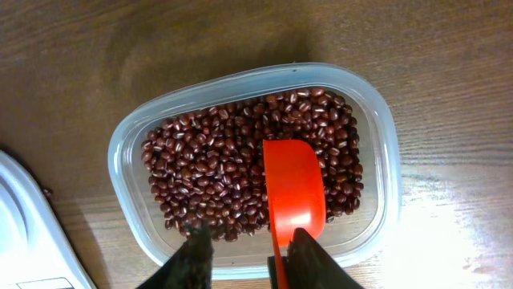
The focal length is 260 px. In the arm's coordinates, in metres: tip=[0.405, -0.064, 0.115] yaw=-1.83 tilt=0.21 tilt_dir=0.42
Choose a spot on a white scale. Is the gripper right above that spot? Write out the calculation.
White scale: pixel (40, 265)
Going straight down, the gripper lands at: (275, 147)
Error right in the image ≈ -0.231 m
Error up in the image ≈ -0.130 m
Image right, in the arm's axes = (cos(yaw), sin(yaw)) = (cos(-1.83), sin(-1.83)) = (-0.256, -0.967)
Image up, in the arm's axes = (-sin(yaw), cos(yaw)) = (0.967, -0.256)
Move = error right × image right + error up × image up = -0.231 × (-0.256, -0.967) + (-0.130) × (0.967, -0.256) = (-0.067, 0.257) m
Target = tip + move = (0.405, -0.064) + (-0.067, 0.257) = (0.338, 0.193) m
Distance to move = √((-0.067)² + 0.257²) = 0.266 m
Lined up (within 0.02 m)? 0.266 ≥ 0.02, so no
